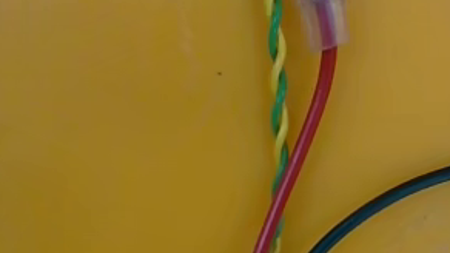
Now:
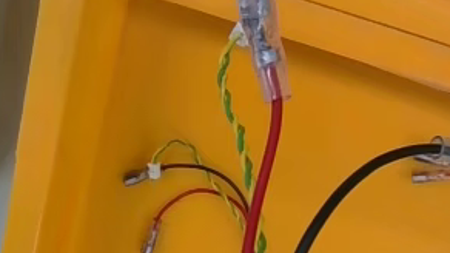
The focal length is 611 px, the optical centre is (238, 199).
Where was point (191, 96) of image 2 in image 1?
out of view
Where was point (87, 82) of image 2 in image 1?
out of view
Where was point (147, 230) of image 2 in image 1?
out of view
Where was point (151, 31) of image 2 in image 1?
out of view
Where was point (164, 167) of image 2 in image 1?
out of view
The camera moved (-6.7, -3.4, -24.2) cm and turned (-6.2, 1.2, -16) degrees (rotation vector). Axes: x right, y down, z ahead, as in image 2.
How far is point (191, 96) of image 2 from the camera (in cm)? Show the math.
Same point in image 1: out of view, so can't triangulate
Depth: about 30.6 cm
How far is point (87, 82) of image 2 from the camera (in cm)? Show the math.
Same point in image 1: out of view, so can't triangulate
Depth: about 27.0 cm
